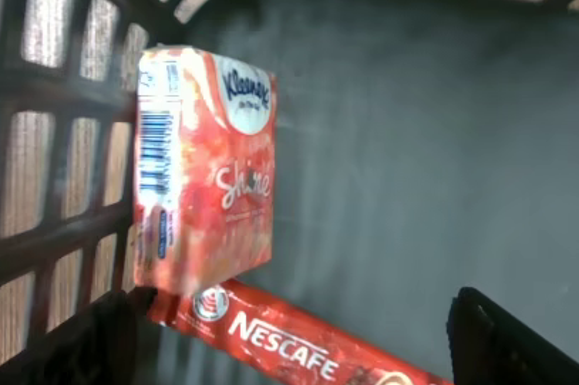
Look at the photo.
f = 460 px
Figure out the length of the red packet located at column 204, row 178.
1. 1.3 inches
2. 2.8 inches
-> 2.
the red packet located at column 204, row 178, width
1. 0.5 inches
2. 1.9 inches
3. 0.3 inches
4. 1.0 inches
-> 2.
